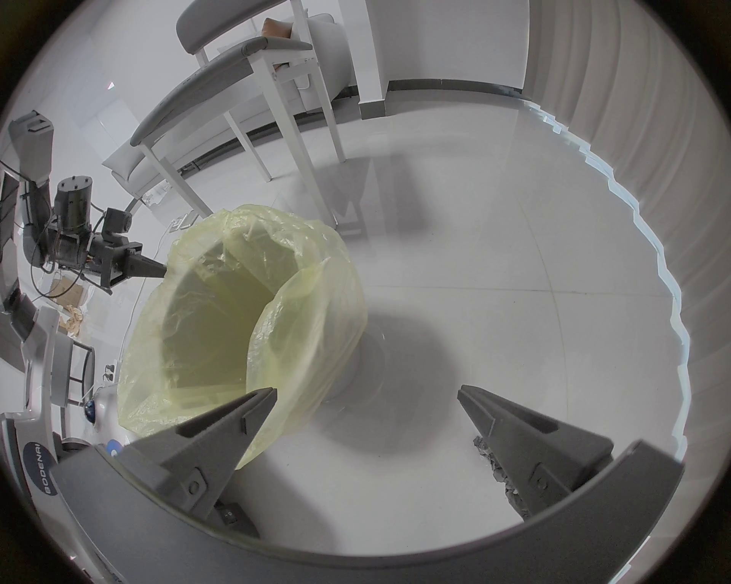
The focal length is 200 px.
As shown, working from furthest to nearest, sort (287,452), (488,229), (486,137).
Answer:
(486,137), (488,229), (287,452)

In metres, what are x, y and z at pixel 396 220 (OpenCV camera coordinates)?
(0.080, -0.186, 0.487)

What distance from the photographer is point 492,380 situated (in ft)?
0.964

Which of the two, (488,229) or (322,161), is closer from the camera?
(488,229)

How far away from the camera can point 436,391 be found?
307 millimetres

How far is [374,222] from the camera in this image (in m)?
0.497

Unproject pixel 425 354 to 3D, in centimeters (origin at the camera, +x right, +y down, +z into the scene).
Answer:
(10.7, 11.2, 33.8)

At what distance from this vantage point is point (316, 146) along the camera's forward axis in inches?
31.33

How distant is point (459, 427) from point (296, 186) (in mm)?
842

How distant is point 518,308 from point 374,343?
0.981ft

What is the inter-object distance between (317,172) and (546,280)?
80.1cm

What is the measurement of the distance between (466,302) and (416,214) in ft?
0.861

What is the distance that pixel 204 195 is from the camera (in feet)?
2.873

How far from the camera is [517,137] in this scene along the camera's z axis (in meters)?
0.617

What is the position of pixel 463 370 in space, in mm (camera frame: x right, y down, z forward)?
(174, 137, 312)

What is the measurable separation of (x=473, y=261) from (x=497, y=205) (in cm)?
21.8

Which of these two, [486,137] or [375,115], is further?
[375,115]

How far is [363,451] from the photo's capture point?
28.2cm

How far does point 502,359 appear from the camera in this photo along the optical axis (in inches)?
11.93

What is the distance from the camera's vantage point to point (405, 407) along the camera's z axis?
1.003ft

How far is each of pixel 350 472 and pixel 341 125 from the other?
4.547 ft

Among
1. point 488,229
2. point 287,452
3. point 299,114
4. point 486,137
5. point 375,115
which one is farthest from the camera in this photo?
point 299,114

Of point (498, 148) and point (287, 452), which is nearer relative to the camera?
point (287, 452)
